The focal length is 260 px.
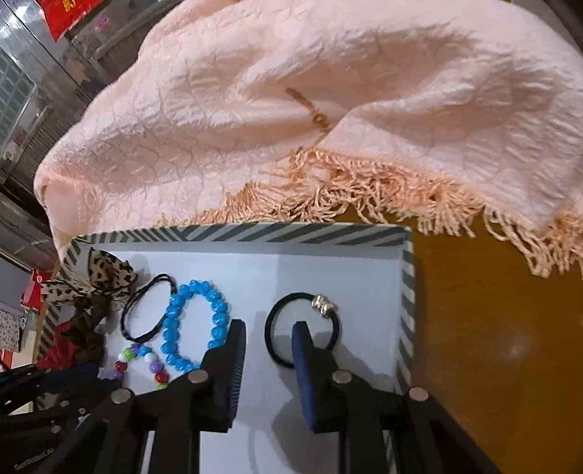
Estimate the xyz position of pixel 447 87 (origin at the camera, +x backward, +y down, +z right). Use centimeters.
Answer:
(-10.9, -8.9, 9.3)

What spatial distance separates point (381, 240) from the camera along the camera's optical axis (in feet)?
0.43

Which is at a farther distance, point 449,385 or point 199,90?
point 199,90

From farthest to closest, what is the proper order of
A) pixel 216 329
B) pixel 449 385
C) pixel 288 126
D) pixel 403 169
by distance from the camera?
pixel 288 126 → pixel 403 169 → pixel 216 329 → pixel 449 385

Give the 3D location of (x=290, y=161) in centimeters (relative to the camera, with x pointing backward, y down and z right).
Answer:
(-21.2, -6.5, 0.0)

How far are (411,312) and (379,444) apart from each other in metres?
0.06

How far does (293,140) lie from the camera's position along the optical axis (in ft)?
0.69

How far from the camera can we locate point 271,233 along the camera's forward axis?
148 mm

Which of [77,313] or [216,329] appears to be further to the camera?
[77,313]

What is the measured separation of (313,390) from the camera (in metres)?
0.07

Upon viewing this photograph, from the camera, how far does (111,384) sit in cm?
13.1

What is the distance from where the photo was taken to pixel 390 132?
17.2 cm

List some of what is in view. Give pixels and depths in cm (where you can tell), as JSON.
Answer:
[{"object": "striped box", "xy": [408, 290], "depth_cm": 10.8}, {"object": "counter", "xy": [505, 332]}]

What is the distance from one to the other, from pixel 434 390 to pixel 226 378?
11.1 cm

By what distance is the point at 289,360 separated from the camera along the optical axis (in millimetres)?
133

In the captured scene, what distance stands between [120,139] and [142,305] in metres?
0.16

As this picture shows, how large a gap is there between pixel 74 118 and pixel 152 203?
570 millimetres

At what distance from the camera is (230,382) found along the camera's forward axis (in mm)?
75
